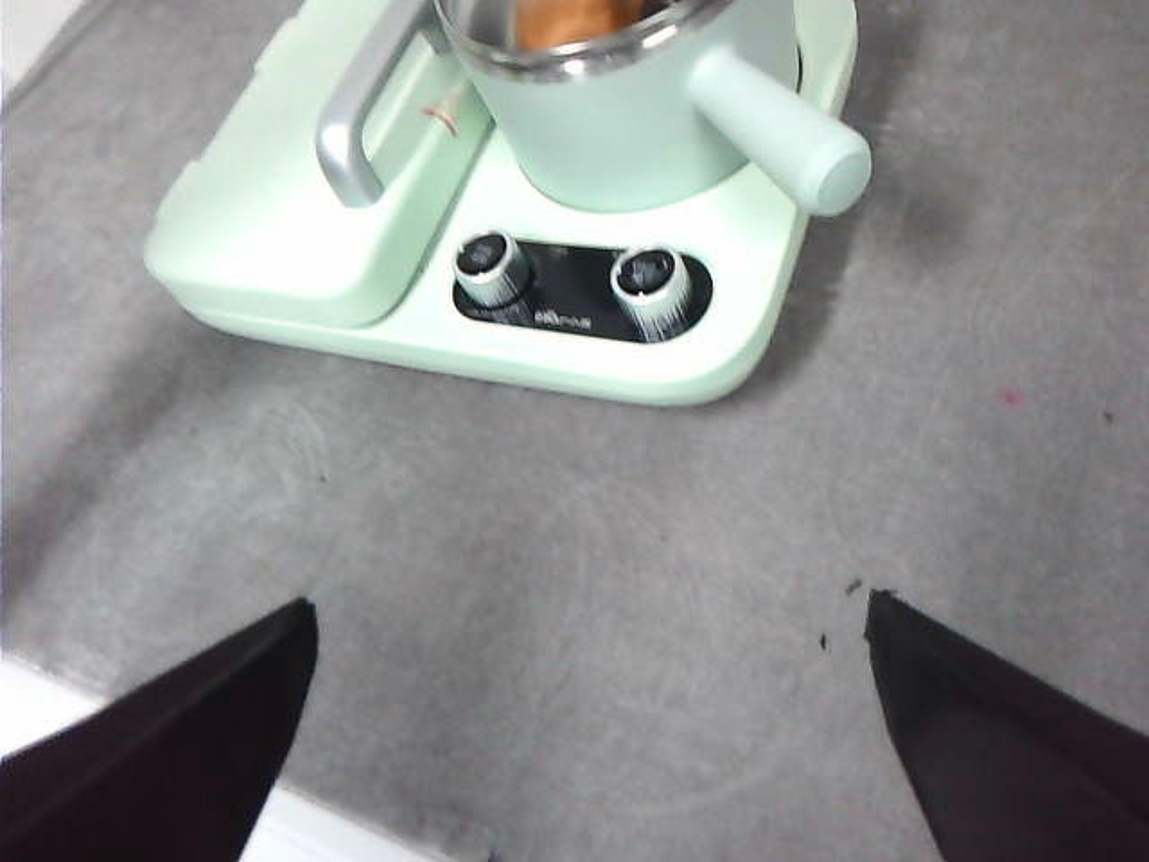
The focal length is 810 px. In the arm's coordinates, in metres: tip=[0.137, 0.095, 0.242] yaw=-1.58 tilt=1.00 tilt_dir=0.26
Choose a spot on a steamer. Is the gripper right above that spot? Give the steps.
Steamer: pixel (629, 126)
Where the gripper would land: (816, 820)
Offset right in the picture ≈ -0.023 m
Offset up in the picture ≈ 0.257 m
Picture right, in the arm's axes = (cos(yaw), sin(yaw)) = (cos(-1.58), sin(-1.58)) = (-0.009, -1.000)
Picture up, in the arm's axes = (-sin(yaw), cos(yaw)) = (1.000, -0.009)
Move = offset right × picture right + offset up × picture up = -0.023 × (-0.009, -1.000) + 0.257 × (1.000, -0.009) = (0.257, 0.021) m
Goal = tip + move = (0.137, 0.095) + (0.257, 0.021) = (0.394, 0.116) m
Distance to move = √(0.257² + 0.021²) = 0.258 m
Lined up (within 0.02 m)? 0.258 ≥ 0.02, so no
